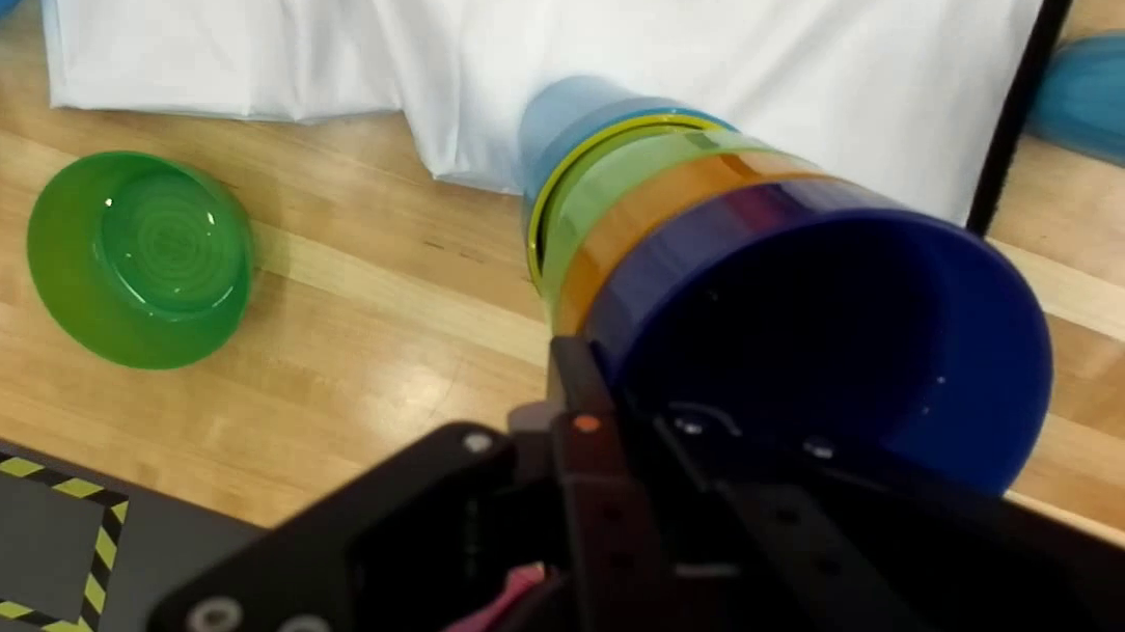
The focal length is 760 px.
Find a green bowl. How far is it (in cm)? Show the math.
Position in the image: (140, 236)
Endpoints: (106, 358), (171, 162)
Size in pixels = √((171 − 106)² + (358 − 162)²) = 206 px
Actual size ≈ 11.5 cm
Distance from the camera = focal length × actual size ÷ size in pixels = 760 × 11.5 ÷ 206 = 42.4 cm
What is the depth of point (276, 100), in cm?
39.3
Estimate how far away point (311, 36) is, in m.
0.370
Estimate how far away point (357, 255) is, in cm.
43.6
